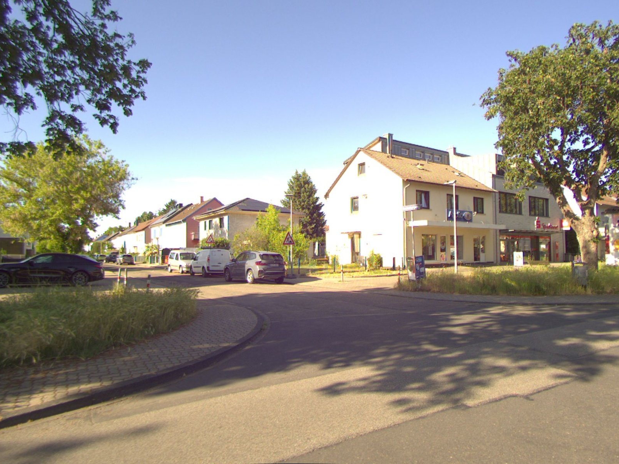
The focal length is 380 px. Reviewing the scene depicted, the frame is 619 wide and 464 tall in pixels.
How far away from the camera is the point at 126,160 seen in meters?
37.6

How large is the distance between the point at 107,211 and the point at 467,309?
38.3 meters

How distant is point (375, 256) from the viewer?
25323 mm

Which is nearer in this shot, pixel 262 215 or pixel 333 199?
pixel 333 199

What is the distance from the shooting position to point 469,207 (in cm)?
3176

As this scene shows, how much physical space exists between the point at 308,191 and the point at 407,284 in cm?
5129

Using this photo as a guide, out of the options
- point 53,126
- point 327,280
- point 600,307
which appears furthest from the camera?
point 327,280

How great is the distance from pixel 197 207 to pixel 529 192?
41.8 m

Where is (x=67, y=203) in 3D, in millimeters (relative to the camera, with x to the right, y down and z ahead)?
(-20395, -2309, 31373)

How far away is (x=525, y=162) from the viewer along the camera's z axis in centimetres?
1483

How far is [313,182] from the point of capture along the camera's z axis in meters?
67.0

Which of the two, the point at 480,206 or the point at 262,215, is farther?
the point at 262,215

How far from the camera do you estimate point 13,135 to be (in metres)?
8.68

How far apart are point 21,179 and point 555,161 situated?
125ft

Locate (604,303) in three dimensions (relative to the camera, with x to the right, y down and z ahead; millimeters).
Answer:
(8006, 1867, 10644)

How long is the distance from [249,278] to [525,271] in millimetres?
11870

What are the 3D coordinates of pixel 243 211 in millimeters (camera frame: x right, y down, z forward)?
(-7598, -2212, 43311)

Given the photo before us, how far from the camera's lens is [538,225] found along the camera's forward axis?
38.5 m

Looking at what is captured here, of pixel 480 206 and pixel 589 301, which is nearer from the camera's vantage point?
pixel 589 301

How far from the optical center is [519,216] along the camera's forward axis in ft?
120

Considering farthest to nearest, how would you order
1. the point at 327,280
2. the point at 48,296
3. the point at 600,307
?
the point at 327,280 > the point at 600,307 > the point at 48,296

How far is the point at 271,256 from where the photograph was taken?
1844 cm

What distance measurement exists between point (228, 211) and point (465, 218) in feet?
80.8
